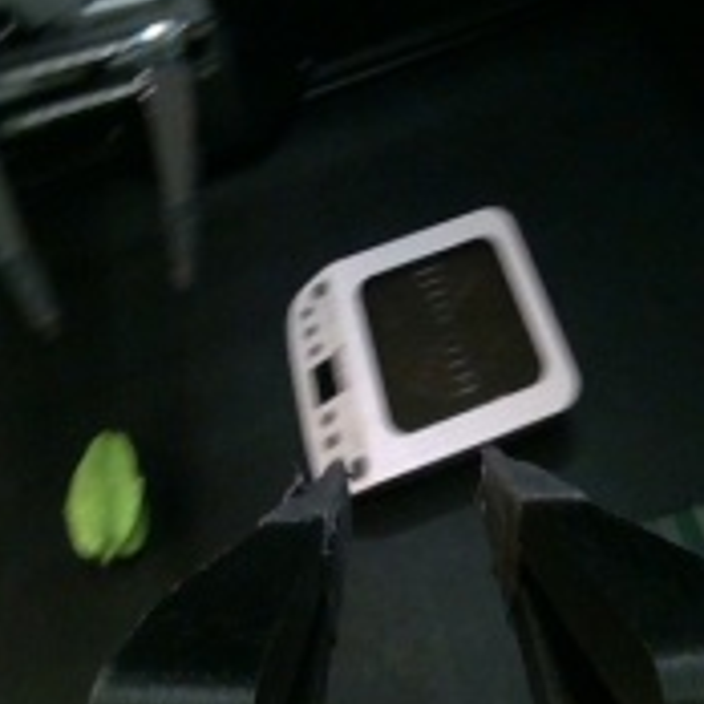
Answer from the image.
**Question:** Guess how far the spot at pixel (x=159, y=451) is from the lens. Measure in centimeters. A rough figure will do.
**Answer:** 46 centimeters.

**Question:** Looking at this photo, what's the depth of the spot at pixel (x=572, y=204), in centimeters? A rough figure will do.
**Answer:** 51 centimeters.

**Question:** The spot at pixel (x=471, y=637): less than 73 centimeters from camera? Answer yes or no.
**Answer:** Yes.

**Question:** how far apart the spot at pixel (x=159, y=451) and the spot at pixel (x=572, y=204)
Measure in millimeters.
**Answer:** 349 millimeters.

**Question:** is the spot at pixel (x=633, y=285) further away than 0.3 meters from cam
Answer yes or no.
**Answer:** Yes.

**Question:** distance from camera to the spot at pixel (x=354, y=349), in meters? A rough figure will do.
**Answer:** 0.42 meters.

